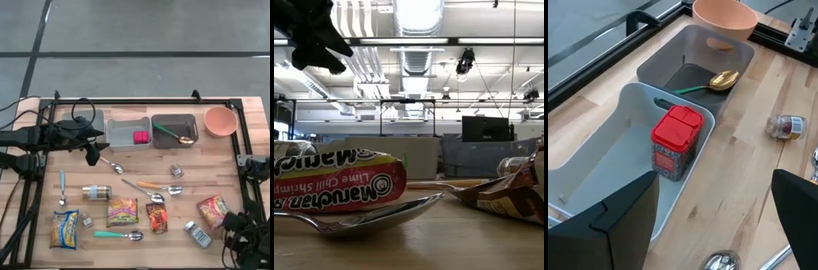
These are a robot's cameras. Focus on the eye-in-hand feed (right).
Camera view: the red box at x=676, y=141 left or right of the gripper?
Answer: left
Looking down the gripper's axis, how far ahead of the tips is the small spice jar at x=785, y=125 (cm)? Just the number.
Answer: 29.3
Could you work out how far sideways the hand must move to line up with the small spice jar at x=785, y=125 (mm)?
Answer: right by 142
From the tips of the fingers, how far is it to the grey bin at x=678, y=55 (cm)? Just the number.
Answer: 41.6
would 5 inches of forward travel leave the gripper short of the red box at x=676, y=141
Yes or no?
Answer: yes
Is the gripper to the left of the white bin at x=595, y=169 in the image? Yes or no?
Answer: no
